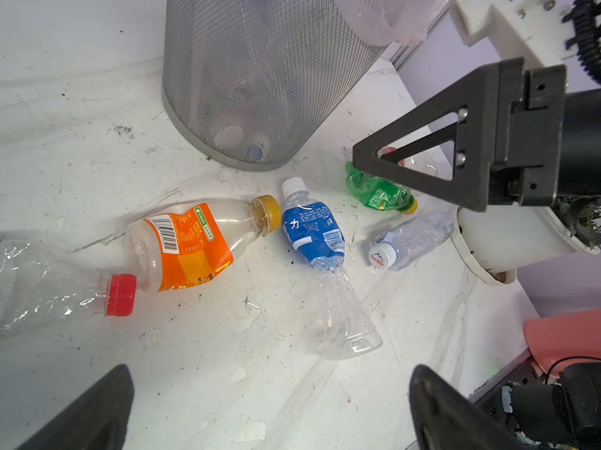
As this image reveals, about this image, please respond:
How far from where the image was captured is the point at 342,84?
0.294m

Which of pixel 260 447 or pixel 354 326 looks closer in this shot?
pixel 260 447

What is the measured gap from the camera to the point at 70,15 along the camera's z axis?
0.325 m

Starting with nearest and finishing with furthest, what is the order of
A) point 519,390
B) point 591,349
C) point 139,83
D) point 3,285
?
point 3,285
point 139,83
point 519,390
point 591,349

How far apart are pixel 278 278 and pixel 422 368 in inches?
9.37

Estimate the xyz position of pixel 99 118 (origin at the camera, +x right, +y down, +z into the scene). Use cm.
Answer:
(-22.8, -11.3, 28.9)

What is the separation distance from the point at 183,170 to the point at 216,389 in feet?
0.737

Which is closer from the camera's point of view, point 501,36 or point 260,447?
point 501,36

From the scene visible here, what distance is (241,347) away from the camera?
0.877 ft

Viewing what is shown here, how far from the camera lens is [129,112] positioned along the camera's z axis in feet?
1.026

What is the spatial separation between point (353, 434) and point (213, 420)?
149 mm

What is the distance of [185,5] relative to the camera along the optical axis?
0.794ft

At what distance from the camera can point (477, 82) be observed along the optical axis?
0.144m

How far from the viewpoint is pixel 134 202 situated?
10.68 inches

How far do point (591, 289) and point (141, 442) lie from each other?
79.2cm

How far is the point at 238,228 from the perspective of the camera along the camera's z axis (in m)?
0.300

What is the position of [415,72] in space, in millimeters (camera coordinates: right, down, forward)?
(324, -410, 827)

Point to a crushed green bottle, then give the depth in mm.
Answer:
(377, 192), 462 mm
